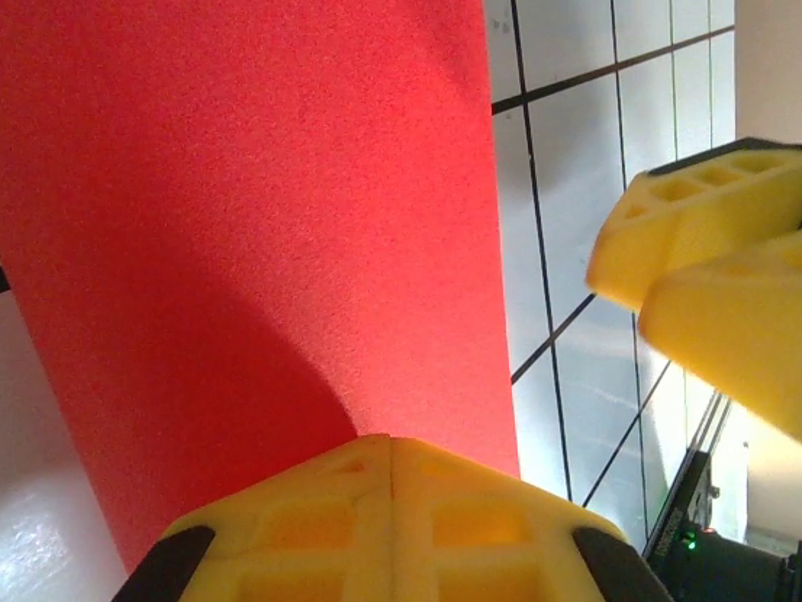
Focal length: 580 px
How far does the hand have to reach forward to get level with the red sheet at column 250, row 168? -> Something like 4.8 centimetres.
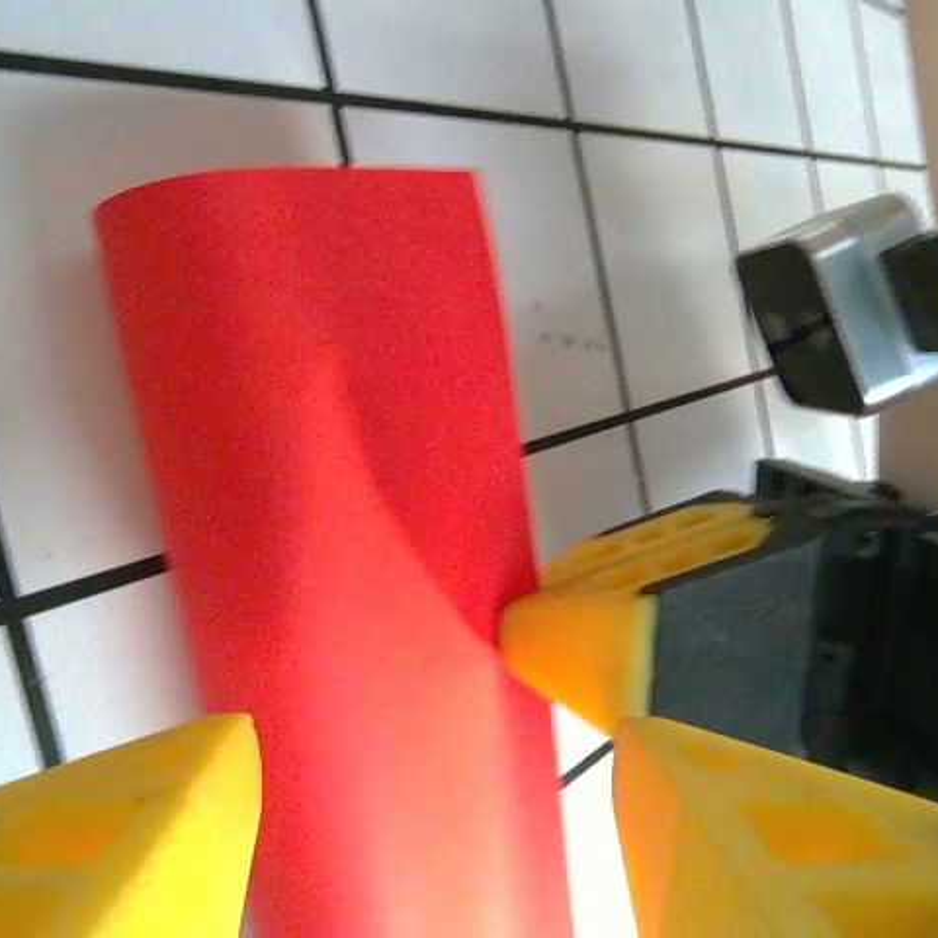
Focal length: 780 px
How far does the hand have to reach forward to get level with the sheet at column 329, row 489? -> Something like 6.4 centimetres.
